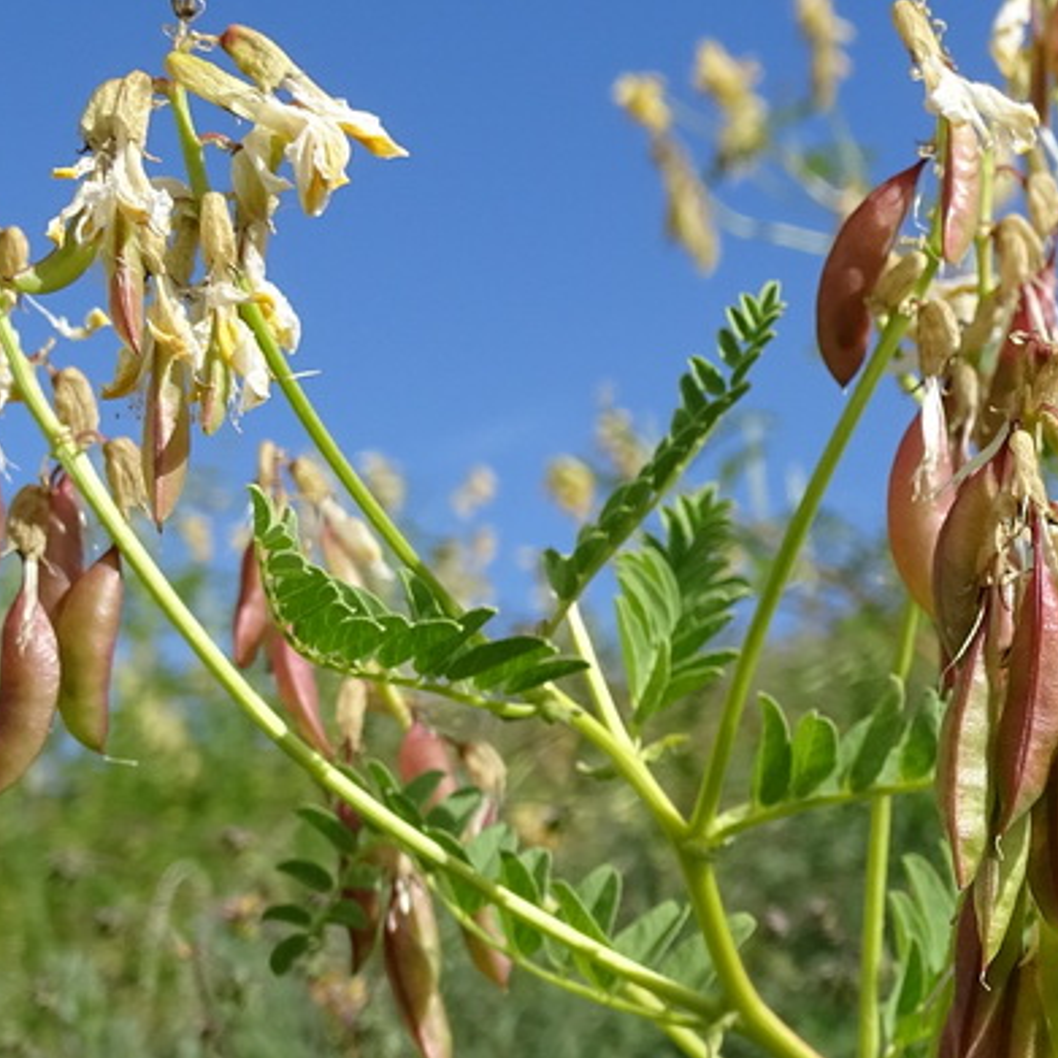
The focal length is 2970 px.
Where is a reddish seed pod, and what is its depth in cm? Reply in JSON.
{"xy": [1035, 683], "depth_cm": 22.8}
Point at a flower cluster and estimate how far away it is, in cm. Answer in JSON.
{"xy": [150, 315], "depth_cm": 28.5}
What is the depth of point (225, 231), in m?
0.285
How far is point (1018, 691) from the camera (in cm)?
22.9
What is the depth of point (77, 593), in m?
0.299
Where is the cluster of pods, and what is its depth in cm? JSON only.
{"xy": [1013, 629], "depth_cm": 23.2}
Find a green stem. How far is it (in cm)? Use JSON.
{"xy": [223, 661], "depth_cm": 29.0}
